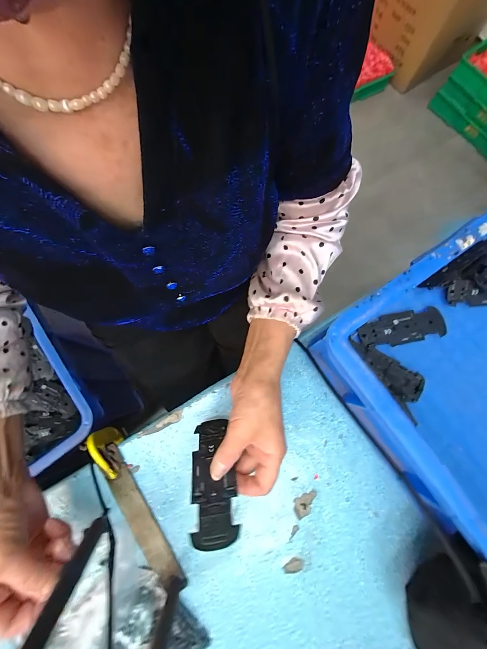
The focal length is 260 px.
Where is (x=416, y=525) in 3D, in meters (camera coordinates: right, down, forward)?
(0.223, 0.259, 0.335)

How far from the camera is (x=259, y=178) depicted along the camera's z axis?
0.683ft

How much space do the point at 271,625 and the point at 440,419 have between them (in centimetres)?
34.2

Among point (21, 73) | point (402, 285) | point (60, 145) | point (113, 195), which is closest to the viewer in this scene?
point (21, 73)

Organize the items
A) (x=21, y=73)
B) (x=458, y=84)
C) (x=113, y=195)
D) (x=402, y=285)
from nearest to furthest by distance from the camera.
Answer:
1. (x=21, y=73)
2. (x=113, y=195)
3. (x=402, y=285)
4. (x=458, y=84)

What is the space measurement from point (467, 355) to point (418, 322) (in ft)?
0.266

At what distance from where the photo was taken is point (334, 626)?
307mm

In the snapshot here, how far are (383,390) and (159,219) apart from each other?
250 mm

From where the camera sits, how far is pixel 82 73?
125mm

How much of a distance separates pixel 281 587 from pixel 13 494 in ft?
1.031

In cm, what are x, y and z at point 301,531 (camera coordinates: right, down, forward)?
(7.3, 25.9, 32.6)

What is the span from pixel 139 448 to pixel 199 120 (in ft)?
1.161

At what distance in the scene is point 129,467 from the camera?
0.330 m

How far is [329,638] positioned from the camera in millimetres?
304

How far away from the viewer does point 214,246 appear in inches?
9.19

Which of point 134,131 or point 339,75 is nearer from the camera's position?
point 134,131

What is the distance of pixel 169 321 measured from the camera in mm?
394

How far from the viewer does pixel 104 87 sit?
13.1 centimetres

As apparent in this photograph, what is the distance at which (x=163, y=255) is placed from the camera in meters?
0.221

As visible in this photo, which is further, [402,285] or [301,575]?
[301,575]

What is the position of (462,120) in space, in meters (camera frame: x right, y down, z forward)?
(1.138, -1.059, 1.350)

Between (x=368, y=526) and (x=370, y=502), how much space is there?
28mm

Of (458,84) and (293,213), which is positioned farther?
(458,84)
